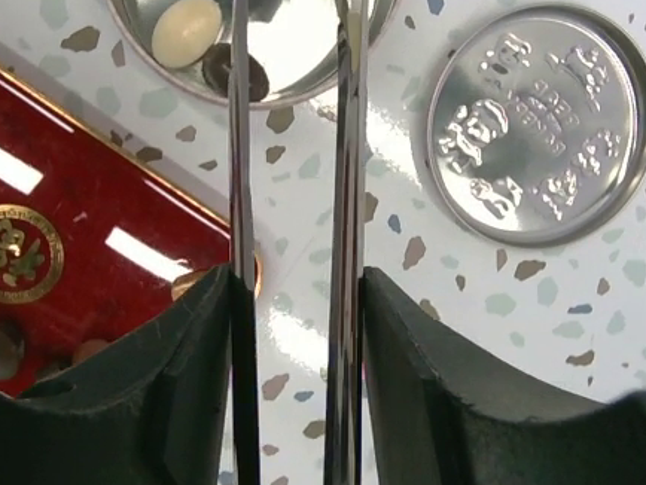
Which lateral direction should the end effector move to line up with the round gold emblem? Left.
Does a forward translation of 2 inches carry the gripper's fingertips past the point level with the round gold emblem? True or false? False.
